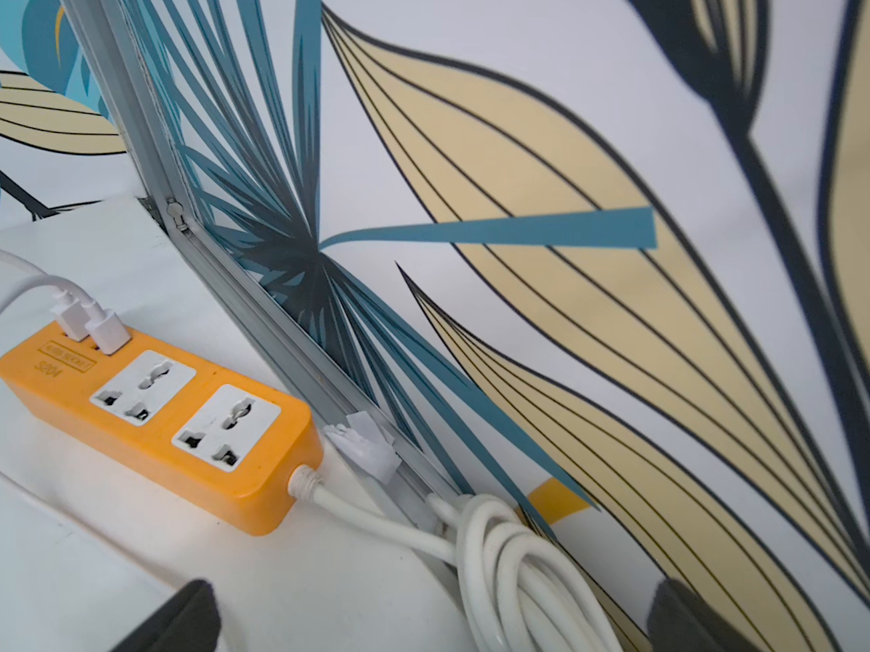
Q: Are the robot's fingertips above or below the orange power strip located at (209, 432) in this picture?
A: below
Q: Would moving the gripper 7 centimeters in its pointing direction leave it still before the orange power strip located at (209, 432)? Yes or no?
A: yes
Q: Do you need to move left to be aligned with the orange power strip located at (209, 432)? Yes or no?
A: yes
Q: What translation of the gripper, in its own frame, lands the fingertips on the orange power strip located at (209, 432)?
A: 10.1 centimeters to the left / 3.4 centimeters down / 10.0 centimeters forward
